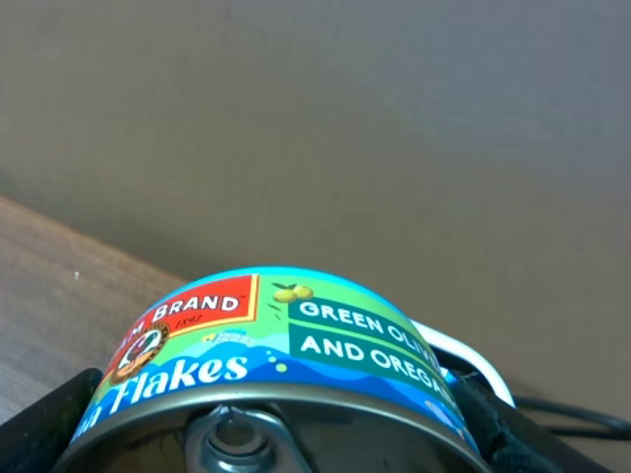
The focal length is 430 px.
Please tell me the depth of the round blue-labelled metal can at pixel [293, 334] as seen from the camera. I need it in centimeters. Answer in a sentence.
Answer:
The distance between the lens and the round blue-labelled metal can at pixel [293, 334] is 6.7 cm.
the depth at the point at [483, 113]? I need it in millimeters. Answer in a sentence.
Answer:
The camera sees the point at [483, 113] at a depth of 185 mm.
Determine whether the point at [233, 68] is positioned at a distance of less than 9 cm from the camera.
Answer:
No
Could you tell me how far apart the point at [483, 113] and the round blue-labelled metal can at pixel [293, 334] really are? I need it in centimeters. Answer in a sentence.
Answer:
Between the point at [483, 113] and the round blue-labelled metal can at pixel [293, 334], the distance is 15.4 cm.
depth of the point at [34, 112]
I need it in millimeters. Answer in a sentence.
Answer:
In this image, the depth of the point at [34, 112] is roughly 253 mm.
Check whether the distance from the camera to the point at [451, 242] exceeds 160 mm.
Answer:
Yes
